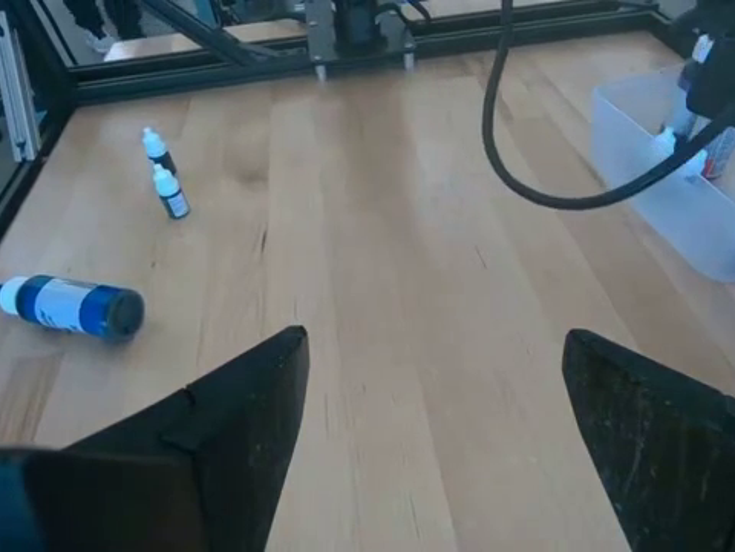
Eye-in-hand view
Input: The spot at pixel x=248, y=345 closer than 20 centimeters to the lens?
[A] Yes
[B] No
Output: B
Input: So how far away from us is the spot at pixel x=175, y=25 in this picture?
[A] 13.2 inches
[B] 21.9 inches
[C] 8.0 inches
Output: B
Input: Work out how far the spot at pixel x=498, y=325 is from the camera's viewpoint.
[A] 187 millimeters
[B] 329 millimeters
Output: B
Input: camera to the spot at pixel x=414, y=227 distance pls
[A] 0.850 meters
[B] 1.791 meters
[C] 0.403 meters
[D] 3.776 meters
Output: C
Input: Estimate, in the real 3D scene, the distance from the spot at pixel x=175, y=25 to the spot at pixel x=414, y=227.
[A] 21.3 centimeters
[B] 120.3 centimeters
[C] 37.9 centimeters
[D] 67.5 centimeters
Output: C
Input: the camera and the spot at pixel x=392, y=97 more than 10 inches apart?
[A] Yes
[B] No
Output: A
